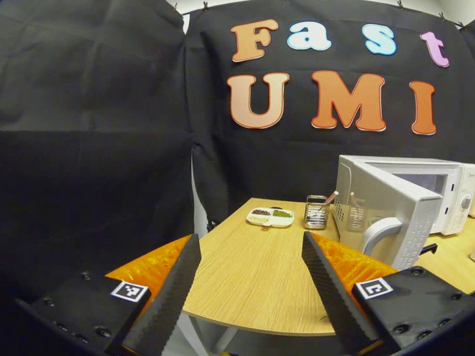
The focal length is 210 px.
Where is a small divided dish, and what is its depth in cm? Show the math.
Position in the image: (271, 216)
Opposite edges: (246, 215), (294, 219)
Apparent size = √((294 − 246)² + (219 − 215)²) = 48 px
Physical size ≈ 16.6 cm
Distance from the camera = focal length × physical size / apparent size = 210 × 16.6 / 48 = 72.6 cm
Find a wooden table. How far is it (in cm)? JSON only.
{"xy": [246, 281], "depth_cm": 32.8}
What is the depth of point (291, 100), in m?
0.974
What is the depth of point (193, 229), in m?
1.144
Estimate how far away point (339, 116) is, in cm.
89.2
